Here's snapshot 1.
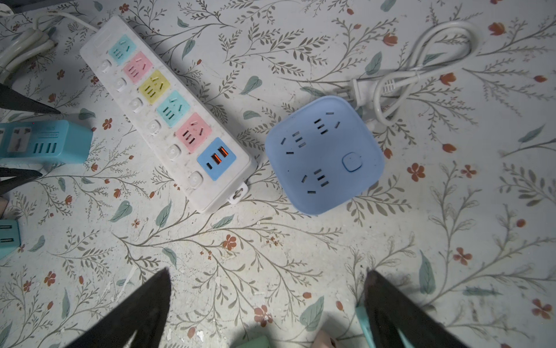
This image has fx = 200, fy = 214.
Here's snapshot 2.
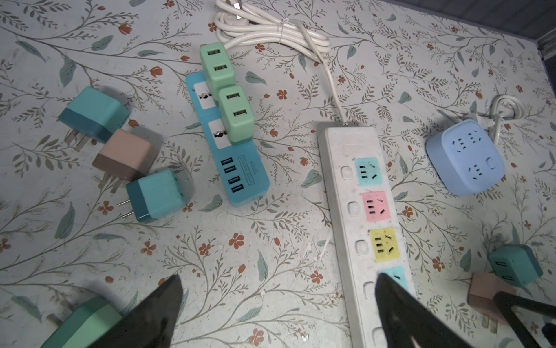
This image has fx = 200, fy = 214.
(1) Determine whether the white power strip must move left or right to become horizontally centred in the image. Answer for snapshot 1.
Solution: Right.
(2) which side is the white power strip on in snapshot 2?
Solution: Right.
